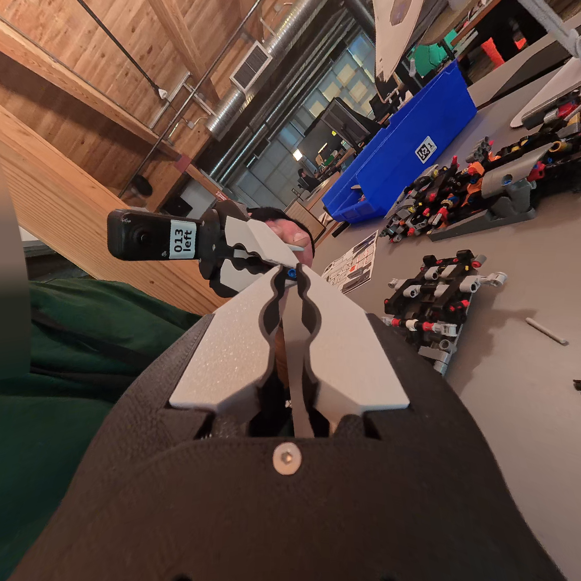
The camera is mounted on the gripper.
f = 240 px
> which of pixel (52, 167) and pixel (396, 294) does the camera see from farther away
pixel (52, 167)
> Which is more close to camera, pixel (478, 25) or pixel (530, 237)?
pixel (530, 237)
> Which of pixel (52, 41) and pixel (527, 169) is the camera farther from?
pixel (52, 41)
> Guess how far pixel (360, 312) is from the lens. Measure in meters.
0.096
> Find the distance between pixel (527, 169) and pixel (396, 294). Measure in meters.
0.134
